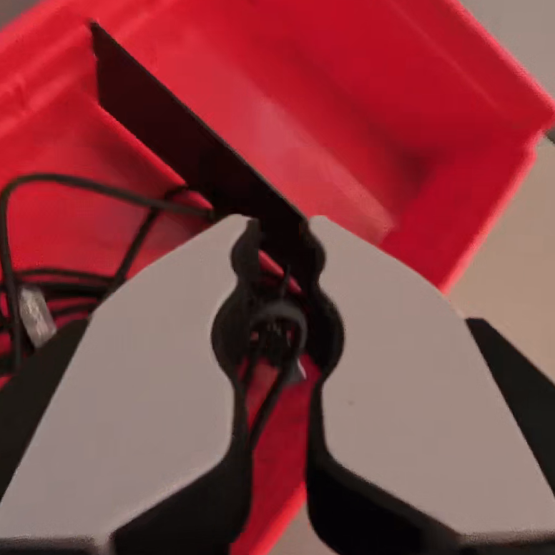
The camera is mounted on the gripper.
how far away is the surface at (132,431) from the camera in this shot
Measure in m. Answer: 0.077m
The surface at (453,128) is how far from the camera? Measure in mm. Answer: 361mm
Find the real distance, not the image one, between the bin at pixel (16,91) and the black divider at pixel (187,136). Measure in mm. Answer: 79mm
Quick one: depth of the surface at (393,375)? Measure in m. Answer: 0.085m
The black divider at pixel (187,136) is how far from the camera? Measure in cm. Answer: 29.0cm
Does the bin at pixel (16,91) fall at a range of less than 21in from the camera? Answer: yes
